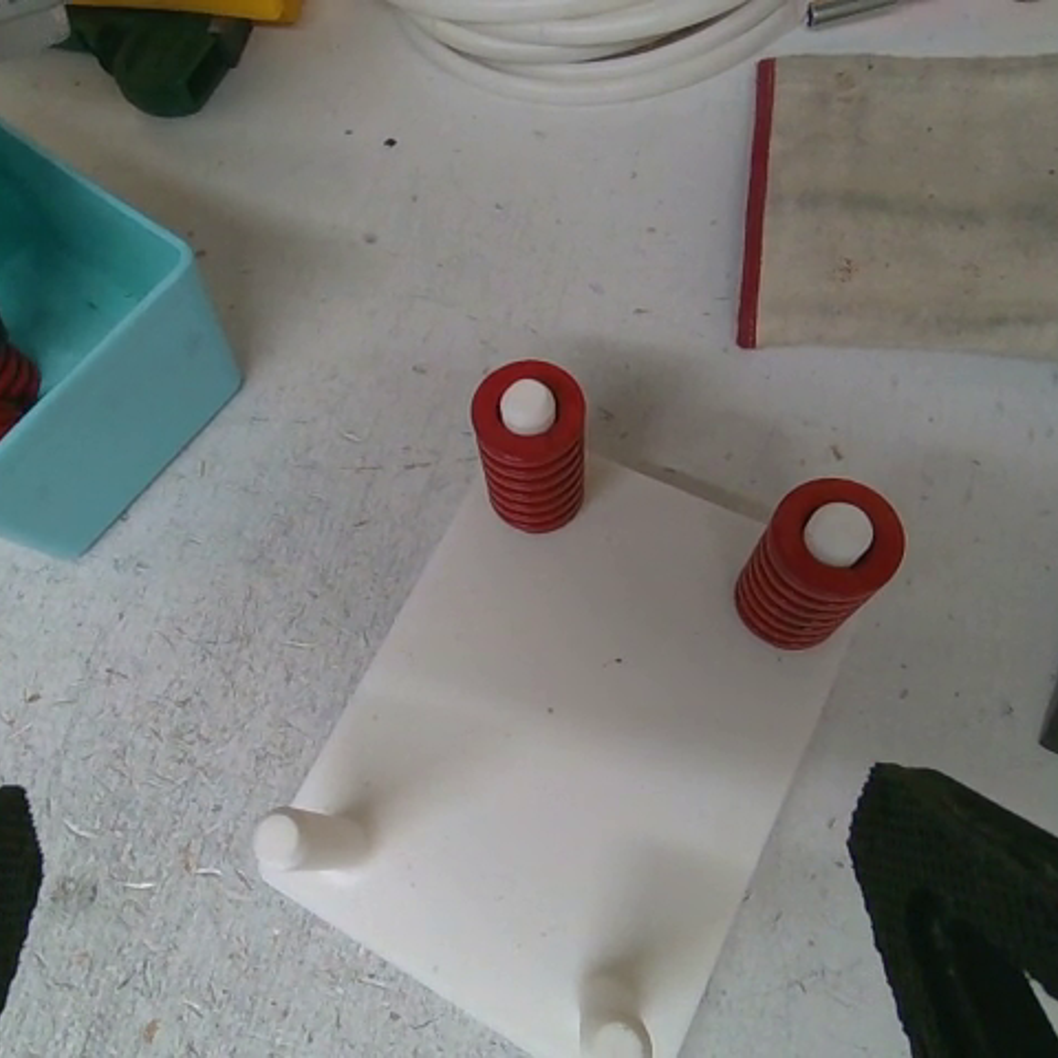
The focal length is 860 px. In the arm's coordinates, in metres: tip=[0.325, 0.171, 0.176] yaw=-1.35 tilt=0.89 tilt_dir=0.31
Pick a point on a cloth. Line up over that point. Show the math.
Cloth: pixel (955, 199)
Where the gripper would land: (501, 867)
Gap right in the image ≈ 0.160 m
Gap up in the image ≈ 0.205 m
Image right, in the arm's axes = (cos(yaw), sin(yaw)) = (cos(-1.35), sin(-1.35)) = (0.219, -0.976)
Image up, in the arm's axes = (-sin(yaw), cos(yaw)) = (0.976, 0.219)
Move = gap right × image right + gap up × image up = 0.160 × (0.219, -0.976) + 0.205 × (0.976, 0.219) = (0.235, -0.111) m
New position = tip + move = (0.325, 0.171) + (0.235, -0.111) = (0.560, 0.060) m
Length of the move = √(0.235² + (-0.111)²) = 0.260 m
Lined up already (within 0.02 m)? 0.260 ≥ 0.02, so no
